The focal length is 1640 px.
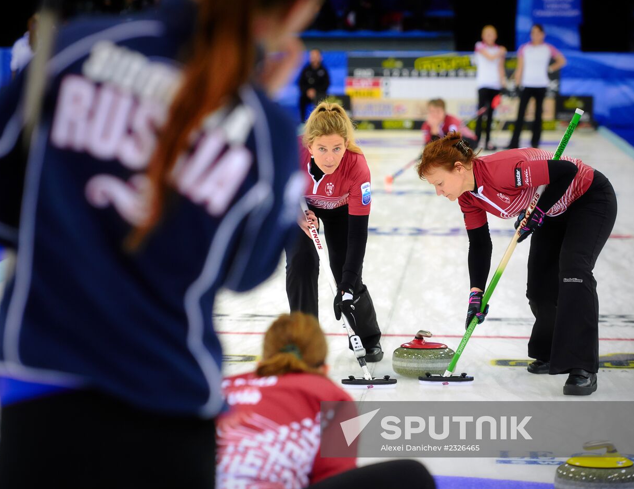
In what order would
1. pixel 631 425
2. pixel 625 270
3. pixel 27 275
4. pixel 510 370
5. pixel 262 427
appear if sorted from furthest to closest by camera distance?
pixel 625 270 > pixel 510 370 > pixel 631 425 > pixel 262 427 > pixel 27 275

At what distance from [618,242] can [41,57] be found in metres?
11.6

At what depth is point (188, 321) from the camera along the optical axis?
1.88m

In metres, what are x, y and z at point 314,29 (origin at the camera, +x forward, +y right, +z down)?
(32.67, -0.05, -4.29)

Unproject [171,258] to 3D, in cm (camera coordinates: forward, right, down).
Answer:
(182, -16, 2)

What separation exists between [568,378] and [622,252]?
17.7ft

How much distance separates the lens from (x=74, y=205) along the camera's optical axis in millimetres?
1791

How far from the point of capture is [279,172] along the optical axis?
1.93 m

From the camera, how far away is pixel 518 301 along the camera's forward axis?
10.2m

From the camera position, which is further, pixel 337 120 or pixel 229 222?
pixel 337 120

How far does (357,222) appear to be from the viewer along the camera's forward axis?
7578 millimetres

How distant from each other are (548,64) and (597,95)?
5299 millimetres

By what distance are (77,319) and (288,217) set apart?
33 centimetres

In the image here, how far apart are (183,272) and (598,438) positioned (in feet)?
15.5

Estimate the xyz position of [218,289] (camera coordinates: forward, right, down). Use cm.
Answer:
(194, -12, 5)

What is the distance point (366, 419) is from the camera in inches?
258

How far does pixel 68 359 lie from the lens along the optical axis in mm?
1818

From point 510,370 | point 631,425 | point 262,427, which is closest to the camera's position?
point 262,427

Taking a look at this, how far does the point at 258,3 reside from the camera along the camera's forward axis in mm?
1783

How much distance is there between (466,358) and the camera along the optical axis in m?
8.29

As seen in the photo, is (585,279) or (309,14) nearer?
(309,14)

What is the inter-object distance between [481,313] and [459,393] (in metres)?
0.49
